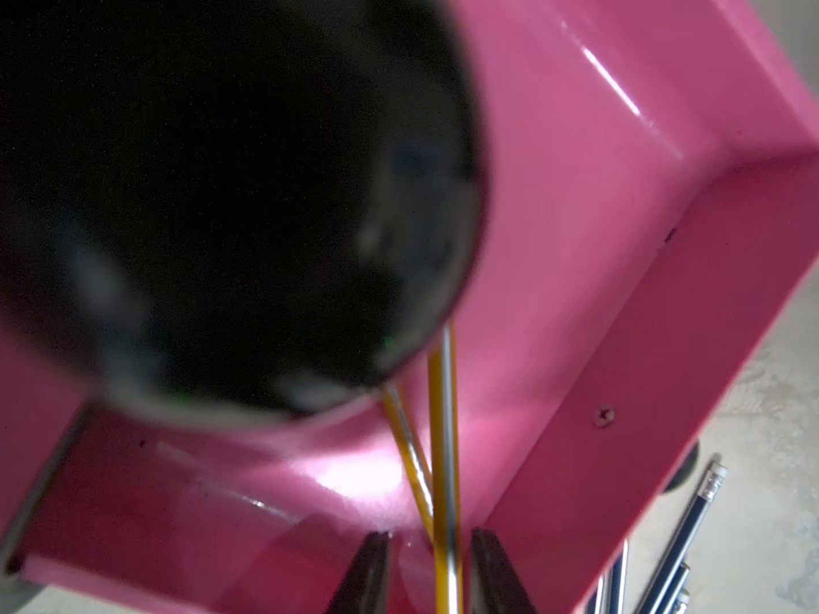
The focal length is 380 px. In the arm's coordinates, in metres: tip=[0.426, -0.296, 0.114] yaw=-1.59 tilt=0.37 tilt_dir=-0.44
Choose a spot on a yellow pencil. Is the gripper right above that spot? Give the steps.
Yellow pencil: pixel (452, 599)
Where the gripper would land: (433, 532)
Offset right in the image ≈ 0.005 m
Offset up in the image ≈ -0.017 m
Image right, in the arm's axes = (cos(yaw), sin(yaw)) = (cos(-1.59), sin(-1.59)) = (-0.019, -1.000)
Image up, in the arm's axes = (-sin(yaw), cos(yaw)) = (1.000, -0.019)
Move = offset right × image right + offset up × image up = 0.005 × (-0.019, -1.000) + (-0.017) × (1.000, -0.019) = (-0.017, -0.005) m
Goal = tip + move = (0.426, -0.296) + (-0.017, -0.005) = (0.409, -0.301) m
Length of the move = √((-0.017)² + (-0.005)²) = 0.018 m
Lined up (within 0.02 m)? 0.018 < 0.02, so yes
